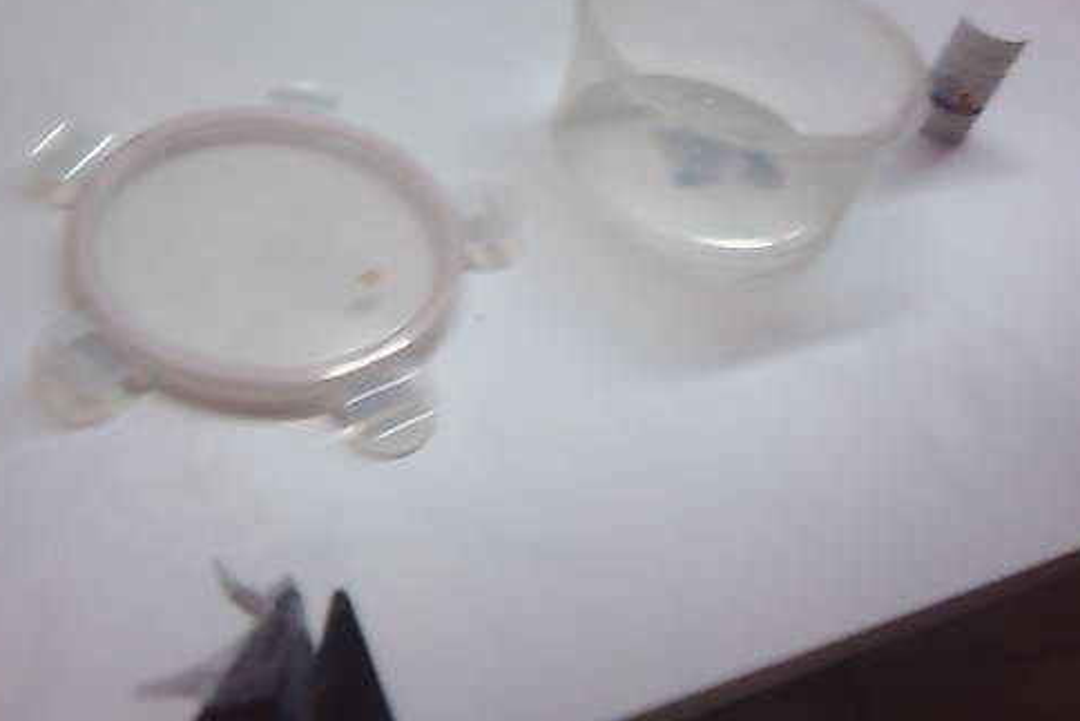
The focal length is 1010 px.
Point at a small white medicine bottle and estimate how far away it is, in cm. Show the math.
Position in the image: (974, 81)
Edge pixels: (928, 140), (991, 34)
Size in pixels = √((991 - 928)² + (140 - 34)²) = 123 px
Actual size ≈ 6.2 cm
Distance from the camera = focal length × actual size / size in pixels = 1010 × 6.2 / 123 = 50.9 cm
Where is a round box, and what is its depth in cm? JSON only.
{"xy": [741, 103], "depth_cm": 53.0}
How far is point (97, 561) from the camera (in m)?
0.306
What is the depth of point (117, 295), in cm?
37.7
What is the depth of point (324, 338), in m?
0.376
